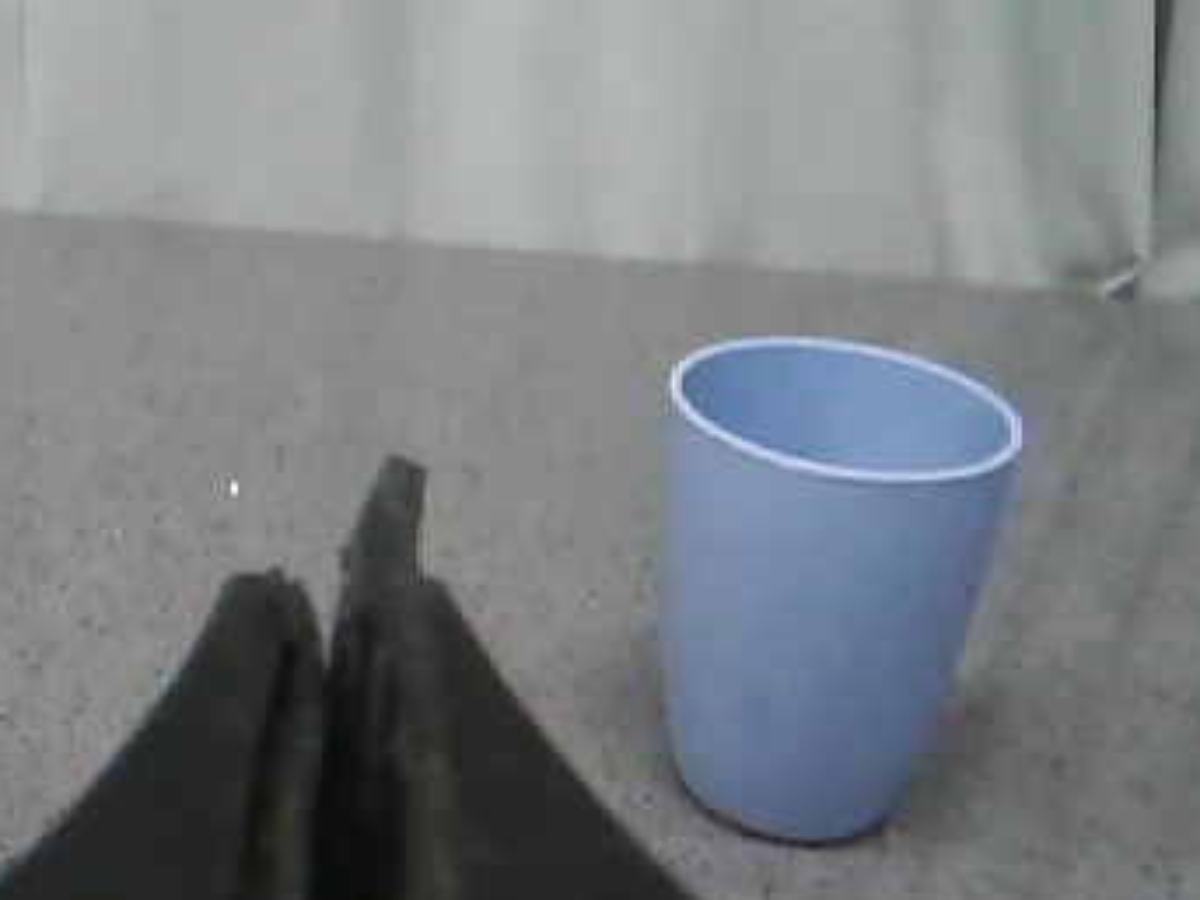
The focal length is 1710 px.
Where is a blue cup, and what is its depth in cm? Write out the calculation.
Pixel: (827, 670)
Edges: (814, 843), (851, 343)
Size in pixels = √((851 - 814)² + (843 - 343)²) = 501 px
Actual size ≈ 12.0 cm
Distance from the camera = focal length × actual size / size in pixels = 1710 × 12.0 / 501 = 41.0 cm
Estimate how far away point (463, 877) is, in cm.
8.0
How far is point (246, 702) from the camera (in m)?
0.100
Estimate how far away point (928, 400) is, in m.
0.419
